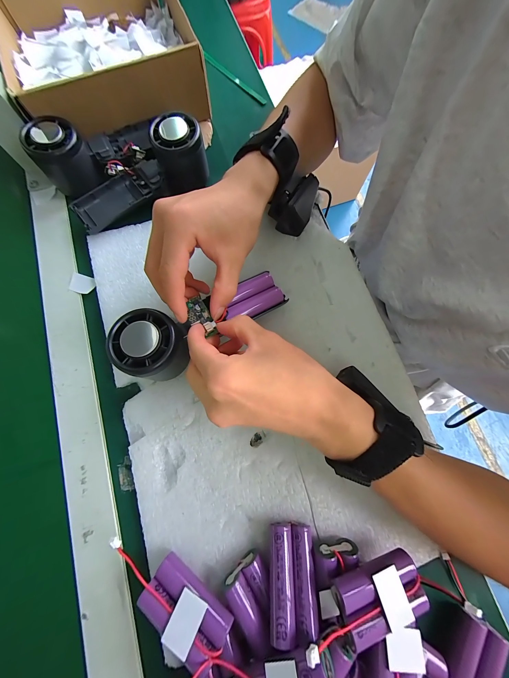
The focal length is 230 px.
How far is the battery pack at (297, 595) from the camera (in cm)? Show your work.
Edge pixels: (294, 522), (294, 648)
Physical size ~ 9.8 cm
Size in the image = 648 - 522 = 126 px
Depth = focal length * physical size / size in the image = 230 * 9.8 / 126 = 17.9 cm
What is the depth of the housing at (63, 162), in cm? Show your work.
Edge pixels: (32, 120), (91, 190)
Physical size ~ 10.5 cm
Size in the image = sqrt((91 - 32)**2 + (190 - 120)**2) = 92 px
Depth = focal length * physical size / size in the image = 230 * 10.5 / 92 = 26.2 cm
